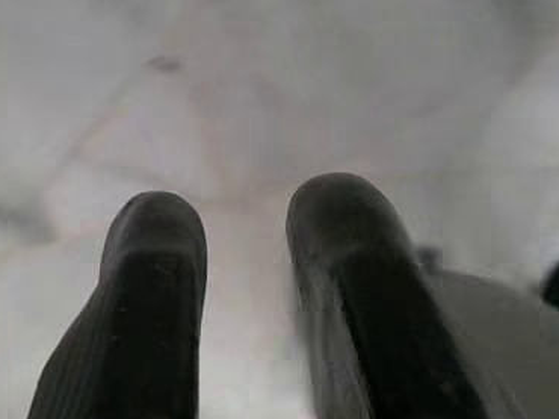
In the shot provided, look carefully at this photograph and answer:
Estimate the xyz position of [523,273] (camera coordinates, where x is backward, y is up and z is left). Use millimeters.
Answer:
(-655, -64, -246)

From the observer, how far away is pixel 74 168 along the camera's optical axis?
2.112ft

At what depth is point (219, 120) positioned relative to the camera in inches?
25.26

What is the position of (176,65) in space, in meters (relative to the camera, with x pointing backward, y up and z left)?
(-0.640, 0.153, 0.110)

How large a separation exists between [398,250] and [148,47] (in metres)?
0.610

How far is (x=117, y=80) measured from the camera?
0.642m

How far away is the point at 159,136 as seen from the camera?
2.106 ft

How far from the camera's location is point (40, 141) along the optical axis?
2.115 ft

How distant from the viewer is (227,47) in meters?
0.639

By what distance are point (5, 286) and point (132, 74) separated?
0.892 feet

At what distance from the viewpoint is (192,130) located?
64.2 cm

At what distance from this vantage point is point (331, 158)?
0.645m

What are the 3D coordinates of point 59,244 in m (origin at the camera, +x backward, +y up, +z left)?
(-0.646, -0.039, 0.239)

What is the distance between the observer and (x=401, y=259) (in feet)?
0.249

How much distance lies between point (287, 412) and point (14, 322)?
1.022 ft
